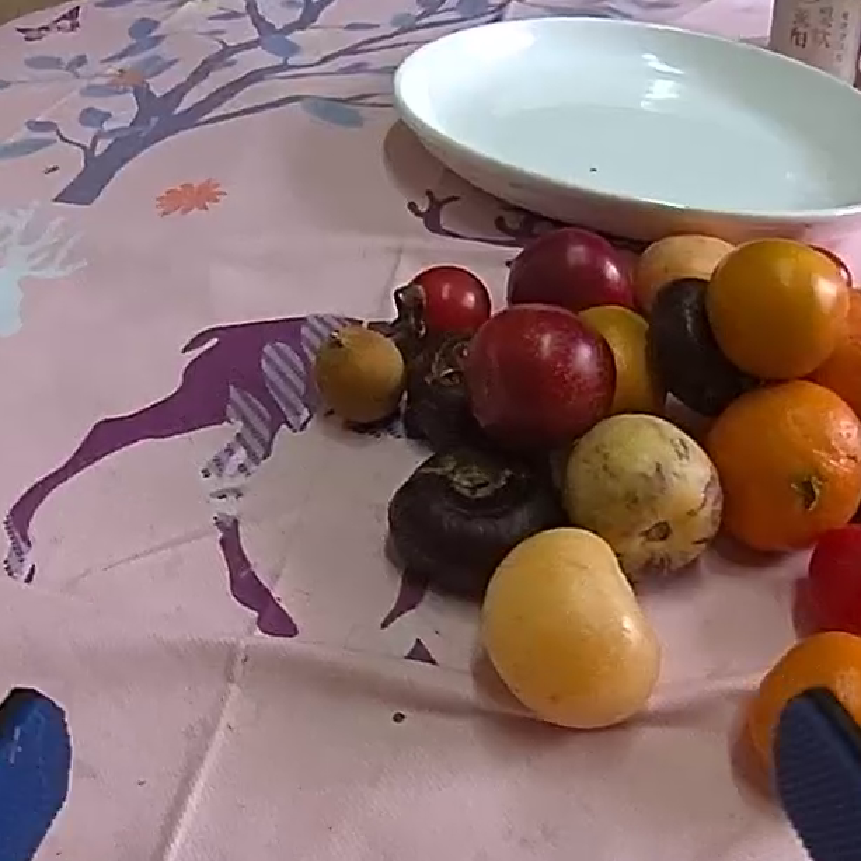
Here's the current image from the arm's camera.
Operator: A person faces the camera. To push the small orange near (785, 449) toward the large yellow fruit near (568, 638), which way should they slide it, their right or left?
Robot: right
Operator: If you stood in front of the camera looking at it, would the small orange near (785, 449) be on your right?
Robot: no
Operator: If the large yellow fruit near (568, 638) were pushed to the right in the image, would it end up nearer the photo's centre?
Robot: no
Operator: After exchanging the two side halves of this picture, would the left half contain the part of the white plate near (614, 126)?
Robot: yes
